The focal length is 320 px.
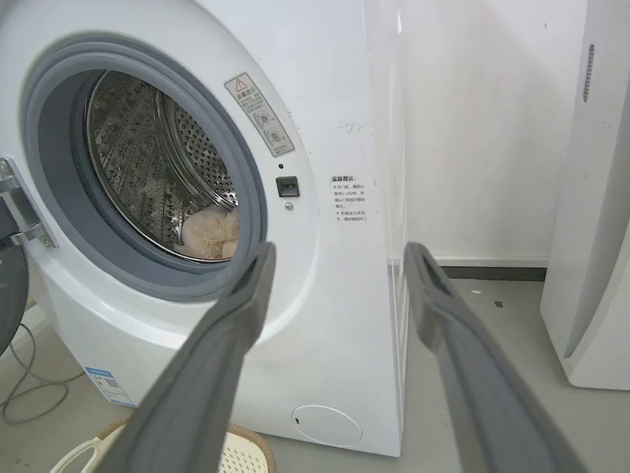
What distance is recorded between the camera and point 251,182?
1.140 feet

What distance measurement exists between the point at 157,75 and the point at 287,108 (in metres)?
0.141

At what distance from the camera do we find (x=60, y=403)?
2.508 feet

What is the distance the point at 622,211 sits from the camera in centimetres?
41.5

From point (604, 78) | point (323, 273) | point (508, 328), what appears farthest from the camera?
point (508, 328)

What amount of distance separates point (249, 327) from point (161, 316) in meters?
0.498

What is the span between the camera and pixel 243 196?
0.356 m

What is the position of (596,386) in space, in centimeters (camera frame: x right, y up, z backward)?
(51.1, -27.4, -54.2)

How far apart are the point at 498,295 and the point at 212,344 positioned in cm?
91.4

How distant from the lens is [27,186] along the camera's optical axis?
18.07 inches

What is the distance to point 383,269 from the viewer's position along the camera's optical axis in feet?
1.091

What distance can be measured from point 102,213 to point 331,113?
1.463 ft

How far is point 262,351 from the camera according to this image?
453 mm

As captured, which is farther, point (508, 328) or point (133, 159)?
point (508, 328)

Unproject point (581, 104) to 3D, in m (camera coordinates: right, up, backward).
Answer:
(0.413, 0.204, -0.462)

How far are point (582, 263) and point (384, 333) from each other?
0.377 meters

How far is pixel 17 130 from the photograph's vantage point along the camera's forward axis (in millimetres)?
417

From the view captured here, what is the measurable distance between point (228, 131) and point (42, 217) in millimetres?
354

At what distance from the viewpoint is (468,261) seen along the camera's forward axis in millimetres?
860

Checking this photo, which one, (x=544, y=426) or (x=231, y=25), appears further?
(x=231, y=25)

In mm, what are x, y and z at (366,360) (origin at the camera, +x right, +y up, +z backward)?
(66, -157, -407)

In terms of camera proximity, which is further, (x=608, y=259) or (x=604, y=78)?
(x=608, y=259)

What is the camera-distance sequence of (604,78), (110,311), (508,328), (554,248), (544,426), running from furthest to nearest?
(508,328)
(554,248)
(110,311)
(604,78)
(544,426)
